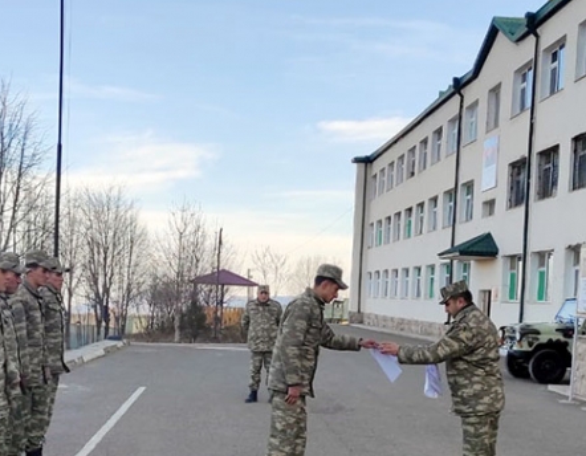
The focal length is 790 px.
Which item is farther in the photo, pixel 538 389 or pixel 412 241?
pixel 412 241

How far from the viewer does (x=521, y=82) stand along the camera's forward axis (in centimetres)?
2902

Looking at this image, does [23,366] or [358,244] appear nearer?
[23,366]

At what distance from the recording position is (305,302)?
620cm

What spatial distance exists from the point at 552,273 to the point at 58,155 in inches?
593

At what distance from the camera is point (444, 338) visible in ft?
20.4

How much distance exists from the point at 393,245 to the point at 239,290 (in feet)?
72.4

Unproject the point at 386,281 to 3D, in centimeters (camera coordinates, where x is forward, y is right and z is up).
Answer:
(4705, 552, -322)

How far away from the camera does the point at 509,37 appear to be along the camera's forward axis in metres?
28.8

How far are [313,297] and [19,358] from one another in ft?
7.92

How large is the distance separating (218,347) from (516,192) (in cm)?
1194

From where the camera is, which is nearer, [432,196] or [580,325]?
[580,325]

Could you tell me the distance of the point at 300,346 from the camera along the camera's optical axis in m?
6.08

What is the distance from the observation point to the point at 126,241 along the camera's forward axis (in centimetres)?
4188

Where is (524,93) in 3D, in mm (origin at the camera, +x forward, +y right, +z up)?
(28687, 8078, 4669)

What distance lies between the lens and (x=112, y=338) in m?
29.3

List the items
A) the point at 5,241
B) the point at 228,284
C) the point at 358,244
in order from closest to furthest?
1. the point at 5,241
2. the point at 228,284
3. the point at 358,244

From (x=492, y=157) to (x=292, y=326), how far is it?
25.8m

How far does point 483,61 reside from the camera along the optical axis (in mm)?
32703

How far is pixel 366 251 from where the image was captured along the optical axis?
171ft

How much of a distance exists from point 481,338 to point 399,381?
10.9 meters

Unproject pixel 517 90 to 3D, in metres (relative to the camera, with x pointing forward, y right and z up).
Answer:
(29.21, 7.99, 4.85)

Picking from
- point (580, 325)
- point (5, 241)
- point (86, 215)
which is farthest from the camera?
point (86, 215)
